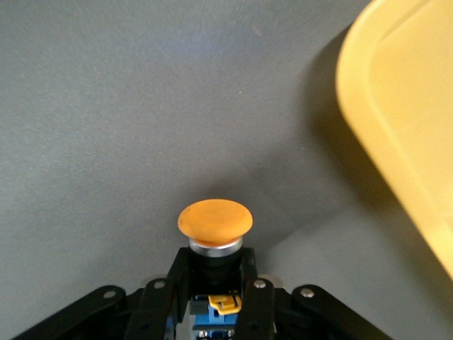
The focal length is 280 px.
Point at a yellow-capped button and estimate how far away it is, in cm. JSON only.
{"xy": [214, 220], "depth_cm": 13.9}
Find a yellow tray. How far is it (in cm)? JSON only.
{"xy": [403, 127], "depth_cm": 16.4}
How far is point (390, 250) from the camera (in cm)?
19.6
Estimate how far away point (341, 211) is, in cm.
18.2
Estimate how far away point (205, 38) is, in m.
0.14
